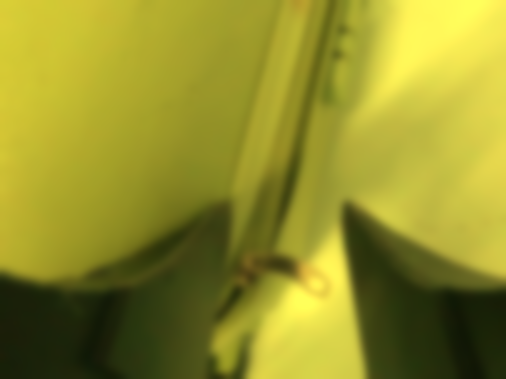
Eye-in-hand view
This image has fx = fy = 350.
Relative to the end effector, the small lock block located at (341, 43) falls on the right.
